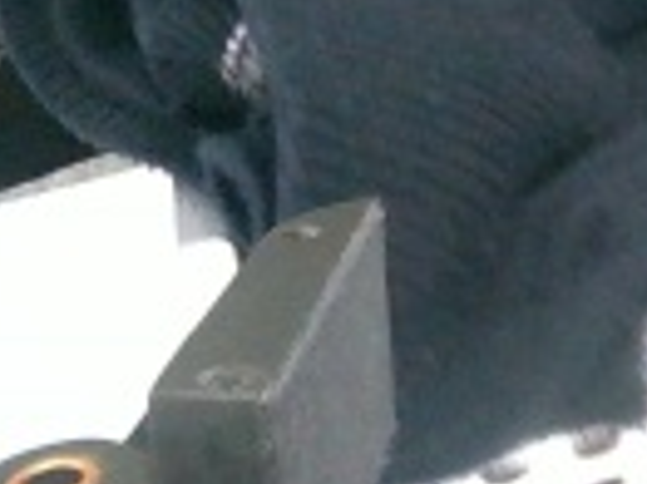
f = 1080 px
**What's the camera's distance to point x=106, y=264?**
about 32.6 cm

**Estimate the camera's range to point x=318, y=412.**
about 8.4 cm

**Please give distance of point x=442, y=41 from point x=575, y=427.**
about 6.8 cm

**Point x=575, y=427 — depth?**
about 16.3 cm

